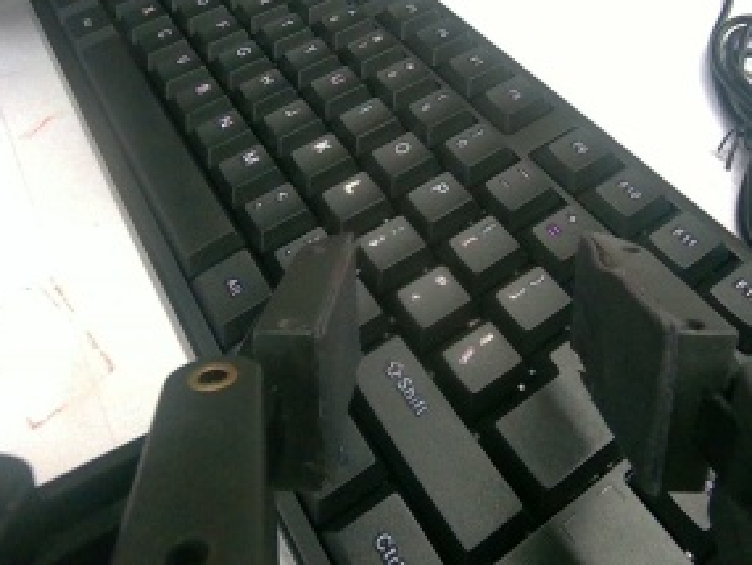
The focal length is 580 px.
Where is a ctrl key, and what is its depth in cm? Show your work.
Position in the image: (233, 291)
Endpoints: (206, 315), (265, 281)
Size in the image = sqrt((265 - 206)^2 + (315 - 281)^2) = 68 px
Physical size ≈ 1.6 cm
Depth = focal length * physical size / size in the image = 580 * 1.6 / 68 = 13.6 cm
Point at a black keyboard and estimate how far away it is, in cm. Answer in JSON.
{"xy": [307, 109], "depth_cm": 17.7}
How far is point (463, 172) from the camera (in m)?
0.160
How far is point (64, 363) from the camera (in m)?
0.154
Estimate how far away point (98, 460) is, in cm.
6.3
